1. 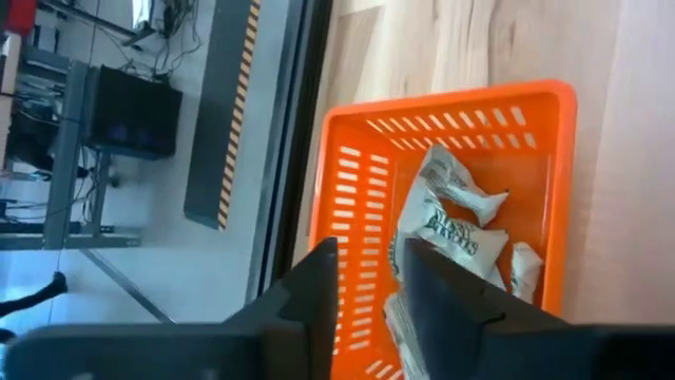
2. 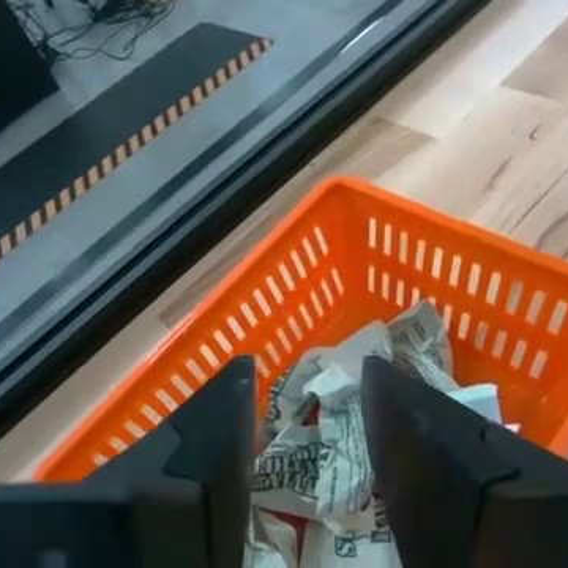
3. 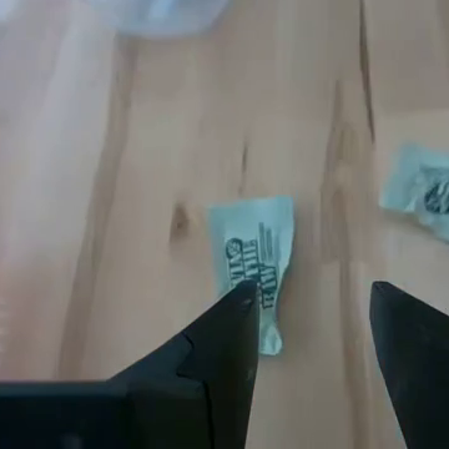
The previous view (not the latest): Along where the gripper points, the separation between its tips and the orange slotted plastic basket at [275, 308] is 0.084 meters.
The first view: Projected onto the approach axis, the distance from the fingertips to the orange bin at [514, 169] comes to 0.066 meters.
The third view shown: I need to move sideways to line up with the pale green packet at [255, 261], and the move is 0.019 meters left.
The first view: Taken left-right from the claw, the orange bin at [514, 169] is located 0.076 meters right.
